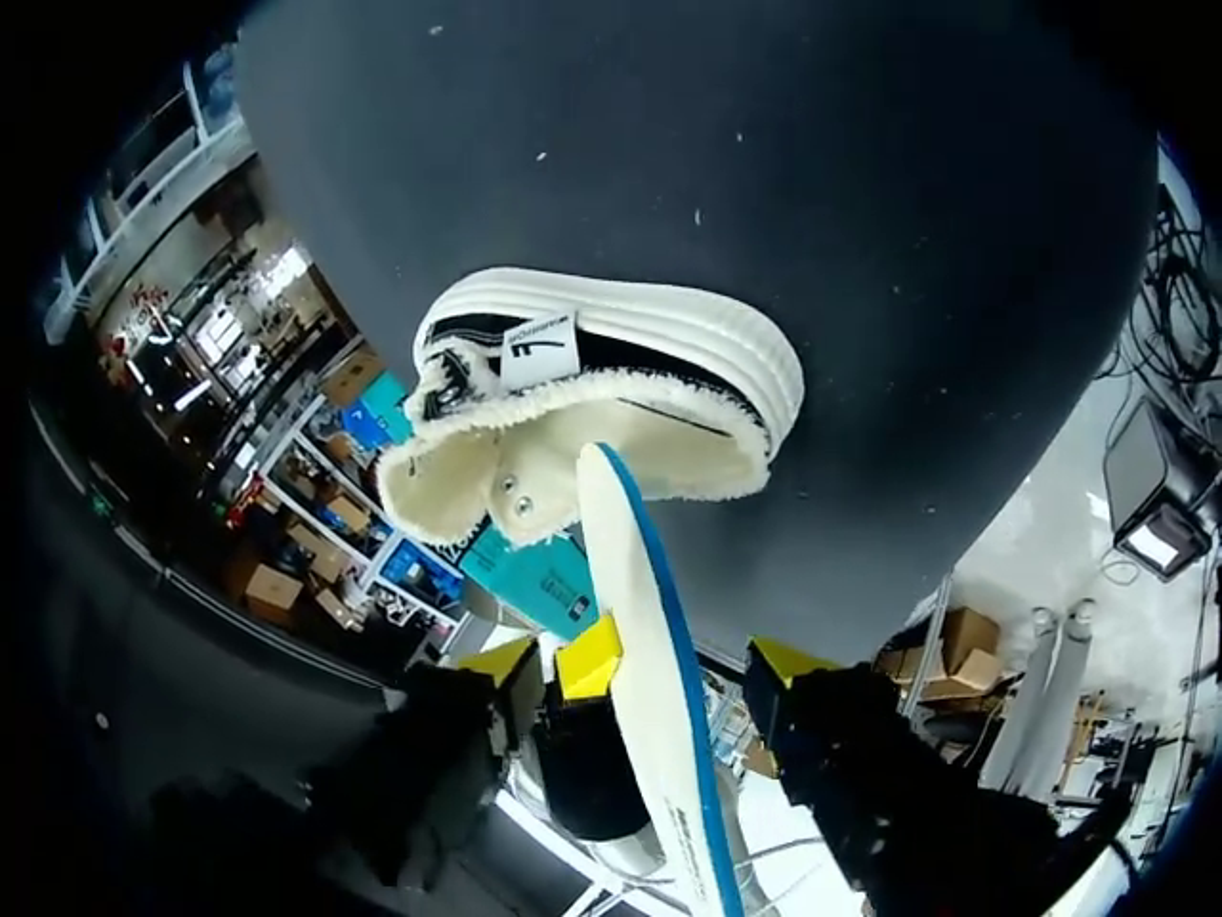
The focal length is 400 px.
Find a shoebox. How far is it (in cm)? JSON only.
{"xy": [541, 581], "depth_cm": 59.6}
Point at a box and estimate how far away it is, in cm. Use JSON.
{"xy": [965, 639], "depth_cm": 120.2}
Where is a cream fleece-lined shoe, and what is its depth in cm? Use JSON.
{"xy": [541, 363], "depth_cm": 14.9}
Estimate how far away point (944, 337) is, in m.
0.098
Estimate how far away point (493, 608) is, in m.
2.601
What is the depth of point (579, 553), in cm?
66.4
